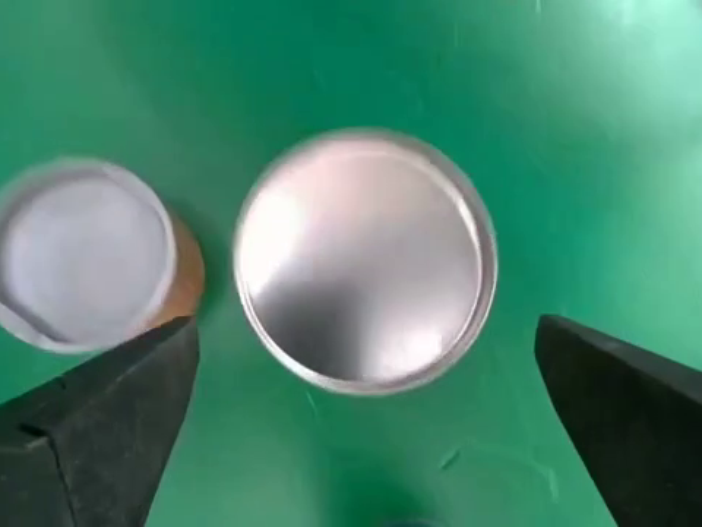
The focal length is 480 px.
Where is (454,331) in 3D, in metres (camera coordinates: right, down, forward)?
(0.027, 0.018, 0.126)

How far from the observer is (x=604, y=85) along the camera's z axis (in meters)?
0.250

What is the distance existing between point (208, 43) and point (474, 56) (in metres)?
0.135

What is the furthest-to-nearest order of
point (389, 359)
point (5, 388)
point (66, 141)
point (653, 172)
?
1. point (653, 172)
2. point (66, 141)
3. point (5, 388)
4. point (389, 359)

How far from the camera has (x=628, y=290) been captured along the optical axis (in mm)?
232

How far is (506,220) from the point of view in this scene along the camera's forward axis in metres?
0.232

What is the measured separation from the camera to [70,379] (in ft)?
0.235

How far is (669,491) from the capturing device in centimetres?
7.5

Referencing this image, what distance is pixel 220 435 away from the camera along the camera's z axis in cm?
20.5

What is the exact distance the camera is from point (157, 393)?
8.4 centimetres

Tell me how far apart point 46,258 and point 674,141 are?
29.2 centimetres

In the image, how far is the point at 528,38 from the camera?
250 millimetres

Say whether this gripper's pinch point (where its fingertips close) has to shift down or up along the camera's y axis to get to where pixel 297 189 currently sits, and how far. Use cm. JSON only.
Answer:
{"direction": "up", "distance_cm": 3.8}

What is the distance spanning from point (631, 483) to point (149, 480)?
0.084 m

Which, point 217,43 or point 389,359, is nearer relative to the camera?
point 389,359

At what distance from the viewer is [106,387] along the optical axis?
70mm

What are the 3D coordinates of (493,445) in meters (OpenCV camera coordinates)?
(0.064, 0.082, 0.214)

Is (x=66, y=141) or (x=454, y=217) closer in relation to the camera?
(x=454, y=217)

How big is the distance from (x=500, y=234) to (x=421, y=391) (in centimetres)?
8.3

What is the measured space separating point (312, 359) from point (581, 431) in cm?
6.2

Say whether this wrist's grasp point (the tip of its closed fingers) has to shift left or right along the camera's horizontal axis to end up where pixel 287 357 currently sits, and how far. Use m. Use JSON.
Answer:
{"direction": "left", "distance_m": 0.023}

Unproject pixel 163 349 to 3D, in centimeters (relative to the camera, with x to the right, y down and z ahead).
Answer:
(-3.4, 1.6, 8.6)

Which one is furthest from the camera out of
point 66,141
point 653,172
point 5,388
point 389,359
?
point 653,172

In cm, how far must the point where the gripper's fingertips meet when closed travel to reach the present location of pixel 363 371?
1.6

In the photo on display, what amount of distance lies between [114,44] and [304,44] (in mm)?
94

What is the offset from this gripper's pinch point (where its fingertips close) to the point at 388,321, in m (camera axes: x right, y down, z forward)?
(0.002, -0.004, 0.015)

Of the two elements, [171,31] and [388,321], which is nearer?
[388,321]
